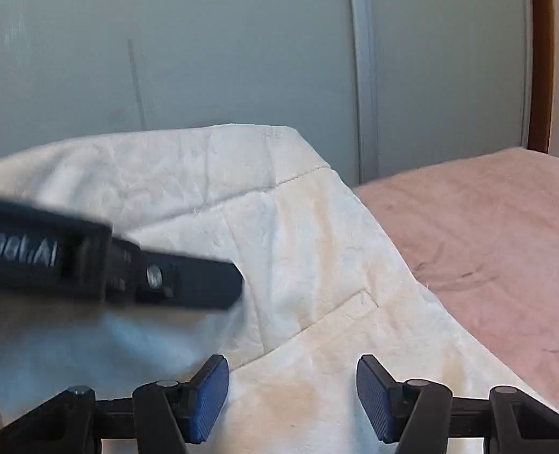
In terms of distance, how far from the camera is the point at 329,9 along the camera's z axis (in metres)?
0.792

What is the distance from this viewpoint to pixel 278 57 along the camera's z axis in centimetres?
77.4

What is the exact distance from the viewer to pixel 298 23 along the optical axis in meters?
0.769

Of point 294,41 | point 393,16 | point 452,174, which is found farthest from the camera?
point 393,16

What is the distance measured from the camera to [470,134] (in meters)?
1.173

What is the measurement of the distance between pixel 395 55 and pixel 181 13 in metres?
0.543

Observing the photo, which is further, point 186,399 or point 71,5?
point 71,5

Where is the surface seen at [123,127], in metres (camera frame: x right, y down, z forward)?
(-0.282, -0.186, 0.676)

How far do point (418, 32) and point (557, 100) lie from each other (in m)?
0.690

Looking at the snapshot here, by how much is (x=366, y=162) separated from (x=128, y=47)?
0.606 metres

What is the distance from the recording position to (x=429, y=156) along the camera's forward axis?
1094mm

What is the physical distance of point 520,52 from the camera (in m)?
1.189

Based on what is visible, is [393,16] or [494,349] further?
[393,16]

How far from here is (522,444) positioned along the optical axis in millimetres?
56

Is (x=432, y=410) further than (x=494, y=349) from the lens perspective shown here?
No

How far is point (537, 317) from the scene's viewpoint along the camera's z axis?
254 millimetres

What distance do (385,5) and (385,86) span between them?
0.215 metres

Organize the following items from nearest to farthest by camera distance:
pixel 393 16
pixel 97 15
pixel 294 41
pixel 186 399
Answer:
1. pixel 186 399
2. pixel 97 15
3. pixel 294 41
4. pixel 393 16

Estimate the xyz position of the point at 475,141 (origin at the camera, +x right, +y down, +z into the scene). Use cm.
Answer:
(63.7, -29.7, 119.3)

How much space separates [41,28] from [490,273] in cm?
74.7

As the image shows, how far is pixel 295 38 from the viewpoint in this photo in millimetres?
778

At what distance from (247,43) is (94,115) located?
0.321 metres

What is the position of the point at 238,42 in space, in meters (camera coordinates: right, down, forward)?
(-0.082, -0.363, 0.724)
